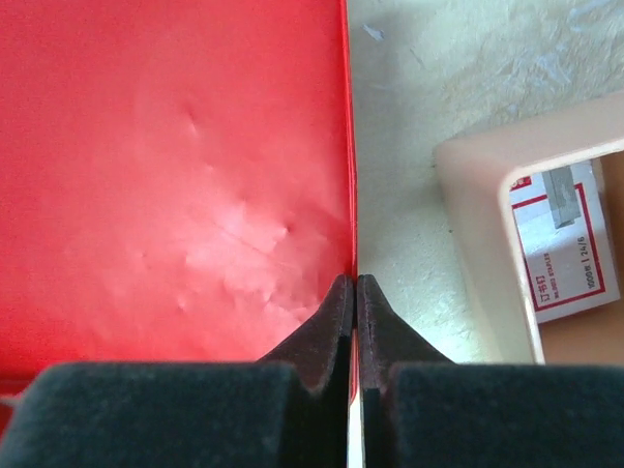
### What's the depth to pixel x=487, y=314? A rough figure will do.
~6 inches.

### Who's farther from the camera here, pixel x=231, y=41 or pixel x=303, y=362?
Pixel x=231, y=41.

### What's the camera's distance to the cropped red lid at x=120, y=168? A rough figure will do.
~7 inches.

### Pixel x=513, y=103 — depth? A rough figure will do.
~6 inches.

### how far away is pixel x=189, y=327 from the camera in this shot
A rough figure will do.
~7 inches.

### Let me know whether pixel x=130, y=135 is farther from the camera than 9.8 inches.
No.

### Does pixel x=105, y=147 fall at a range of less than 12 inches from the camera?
Yes.

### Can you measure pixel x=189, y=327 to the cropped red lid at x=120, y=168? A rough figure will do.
~3 inches.

